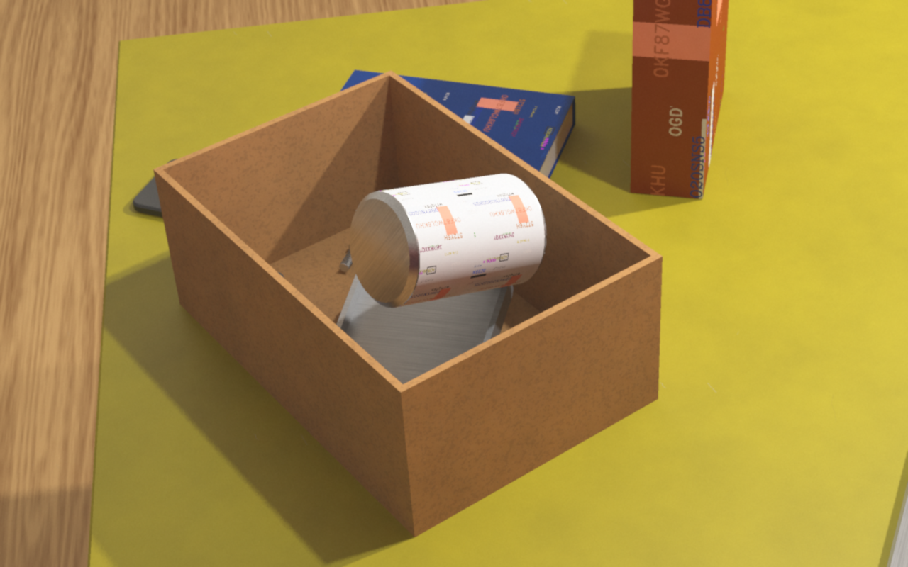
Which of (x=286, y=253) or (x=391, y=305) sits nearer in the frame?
(x=391, y=305)

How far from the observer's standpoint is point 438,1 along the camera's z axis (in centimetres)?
307.0

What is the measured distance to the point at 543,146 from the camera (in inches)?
51.88

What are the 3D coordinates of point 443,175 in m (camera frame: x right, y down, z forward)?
(-0.008, -0.080, 1.231)

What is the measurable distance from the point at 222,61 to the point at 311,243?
305 millimetres

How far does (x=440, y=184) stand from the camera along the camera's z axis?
1068mm

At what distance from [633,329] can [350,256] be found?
26.6cm

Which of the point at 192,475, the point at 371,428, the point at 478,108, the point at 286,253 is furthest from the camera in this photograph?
the point at 478,108

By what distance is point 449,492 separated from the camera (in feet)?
3.38

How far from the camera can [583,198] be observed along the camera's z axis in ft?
4.29

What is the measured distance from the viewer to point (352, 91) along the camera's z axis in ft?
4.01

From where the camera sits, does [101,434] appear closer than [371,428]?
No

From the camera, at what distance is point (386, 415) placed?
3.247ft

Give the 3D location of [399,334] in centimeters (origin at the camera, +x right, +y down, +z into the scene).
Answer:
(-3.7, 3.5, 113.9)

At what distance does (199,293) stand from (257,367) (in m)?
0.08

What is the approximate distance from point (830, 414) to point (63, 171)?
1.83 metres

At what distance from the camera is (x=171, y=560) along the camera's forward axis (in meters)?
1.03
